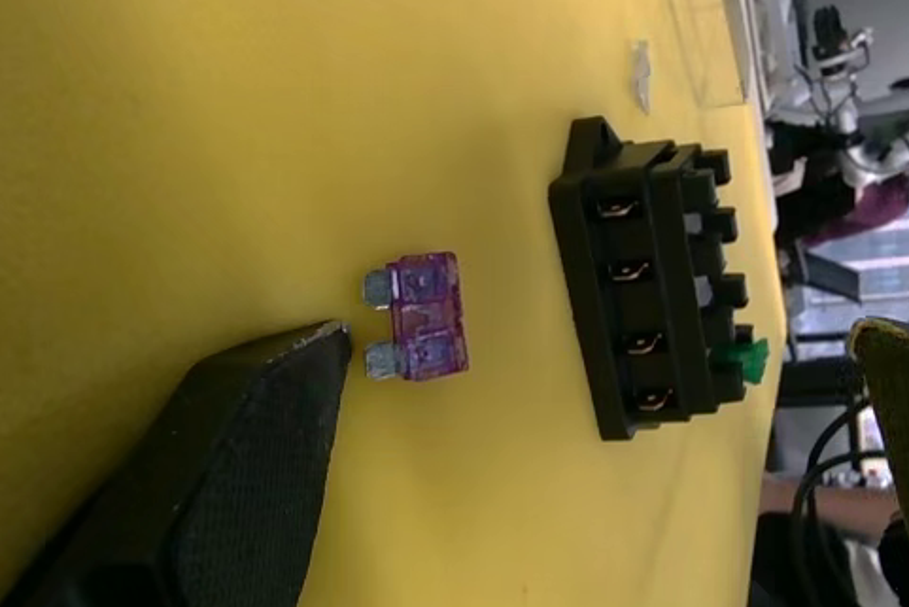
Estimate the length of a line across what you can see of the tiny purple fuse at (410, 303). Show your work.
Real size: about 1.7 cm
Edge pixels: (406, 256), (418, 378)
Apparent size = sqrt((418 - 406)^2 + (378 - 256)^2) = 123 px
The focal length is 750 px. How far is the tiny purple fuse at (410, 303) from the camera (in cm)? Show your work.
Distance from the camera = focal length * real size / apparent size = 750 * 1.7 / 123 = 10.4 cm
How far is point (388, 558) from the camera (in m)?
0.102
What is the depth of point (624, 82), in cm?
22.3
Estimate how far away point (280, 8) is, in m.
0.093
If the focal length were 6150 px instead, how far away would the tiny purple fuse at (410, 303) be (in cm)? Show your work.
Distance from the camera = focal length * real size / apparent size = 6150 * 1.7 / 123 = 85.0 cm
